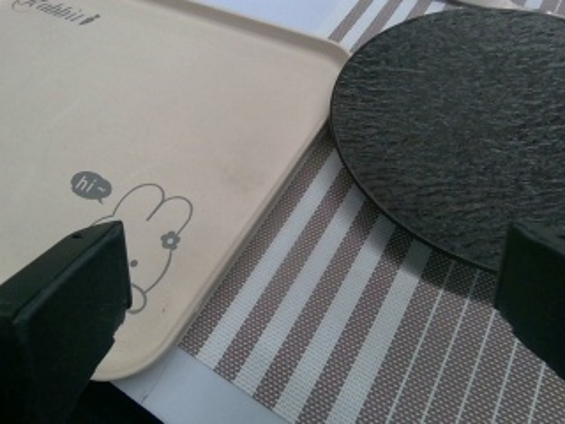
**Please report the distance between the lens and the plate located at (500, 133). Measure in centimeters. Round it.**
23 cm

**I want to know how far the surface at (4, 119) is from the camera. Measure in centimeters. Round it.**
28 cm

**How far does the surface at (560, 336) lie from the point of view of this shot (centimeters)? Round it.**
8 cm

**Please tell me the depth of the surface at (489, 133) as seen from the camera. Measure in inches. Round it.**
9 in

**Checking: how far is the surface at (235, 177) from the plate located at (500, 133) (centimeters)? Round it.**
16 cm

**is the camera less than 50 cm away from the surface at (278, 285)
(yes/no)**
yes

